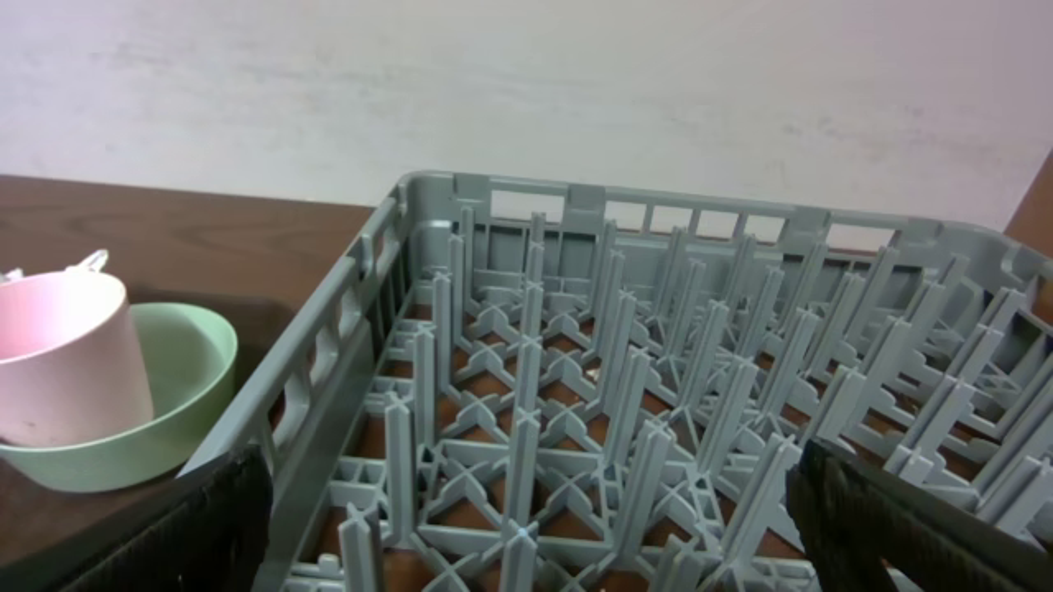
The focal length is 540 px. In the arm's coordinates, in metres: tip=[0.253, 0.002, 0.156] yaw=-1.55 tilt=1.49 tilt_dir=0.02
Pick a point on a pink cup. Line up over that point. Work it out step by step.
Pink cup: at (74, 387)
Where the gripper would land: below the picture
Error right in the picture: about -0.198 m
Error up in the picture: about 0.120 m
Picture right, in the arm's axes = (cos(yaw), sin(yaw)) = (cos(-1.55), sin(-1.55)) = (0.021, -1.000)
Picture up, in the arm's axes = (-sin(yaw), cos(yaw)) = (1.000, 0.021)
Move = error right * picture right + error up * picture up = -0.198 * (0.021, -1.000) + 0.120 * (1.000, 0.021) = (0.116, 0.201) m
Target = tip + move = (0.253, 0.002) + (0.116, 0.201) = (0.369, 0.203) m
Length of the move = sqrt(0.116^2 + 0.201^2) = 0.232 m
Already lined up (within 0.02 m)? 0.232 >= 0.02, so no
